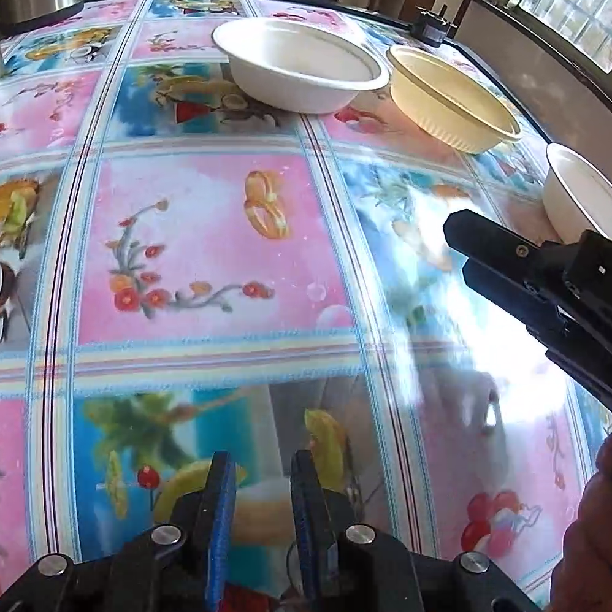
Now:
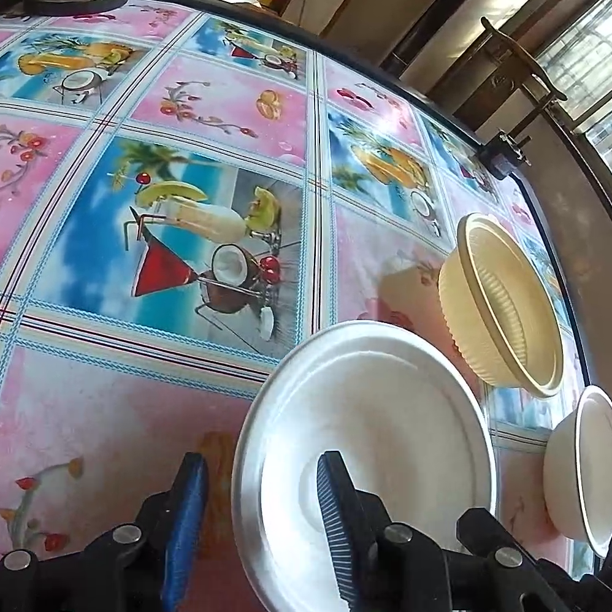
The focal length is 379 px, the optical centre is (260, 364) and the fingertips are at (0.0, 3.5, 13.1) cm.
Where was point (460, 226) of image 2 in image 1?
[389, 54]
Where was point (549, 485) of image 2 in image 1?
[557, 224]
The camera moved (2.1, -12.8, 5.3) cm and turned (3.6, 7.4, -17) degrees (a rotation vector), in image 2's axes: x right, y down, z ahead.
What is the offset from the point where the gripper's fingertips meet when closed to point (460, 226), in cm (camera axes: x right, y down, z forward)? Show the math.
Same point in image 1: (389, 54)
Lens distortion: too large to triangulate
Depth ~ 21.0 cm
Right of the camera ~ 13.0 cm
Down from the camera ~ -9.0 cm
Offset = (right, down, depth) - fingertips = (13.0, -9.0, 21.0) - (0.0, 3.5, 13.1) = (13.0, -12.5, 7.9) cm
Between the fingers? no
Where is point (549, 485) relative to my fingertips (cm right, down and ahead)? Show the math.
Same point in image 1: (557, 224)
Lens distortion: too large to triangulate
Depth ~ 22.8 cm
Right of the camera ~ 23.3 cm
Down from the camera ~ 9.8 cm
Offset = (right, down, depth) - fingertips = (23.3, 9.8, 22.8) - (0.0, 3.5, 13.1) = (23.3, 6.3, 9.7) cm
Between the fingers? no
